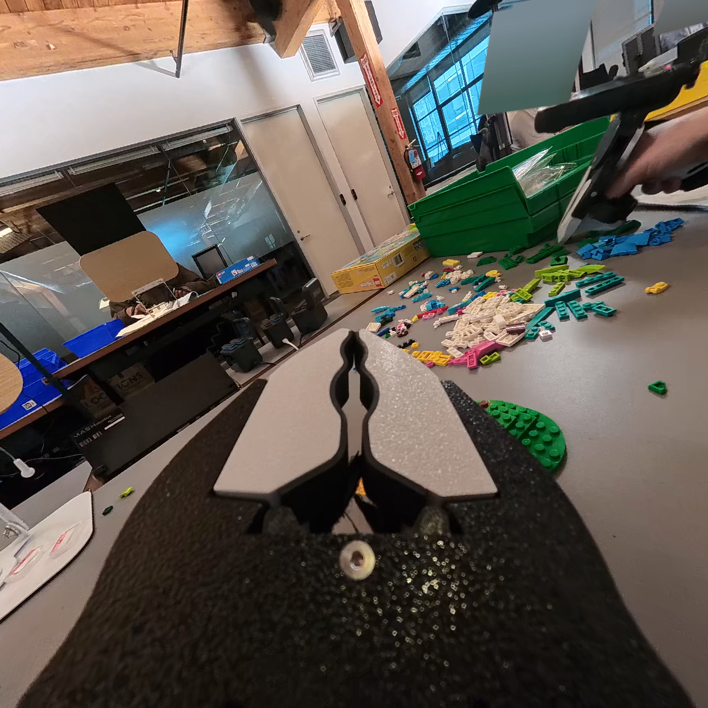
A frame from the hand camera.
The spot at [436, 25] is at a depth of 3.95 m.
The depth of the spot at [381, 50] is 4.15 m.
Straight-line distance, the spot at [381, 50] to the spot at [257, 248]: 3.31 m.
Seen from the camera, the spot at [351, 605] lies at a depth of 0.04 m.
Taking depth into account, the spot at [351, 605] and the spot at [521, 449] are 0.05 m apart.
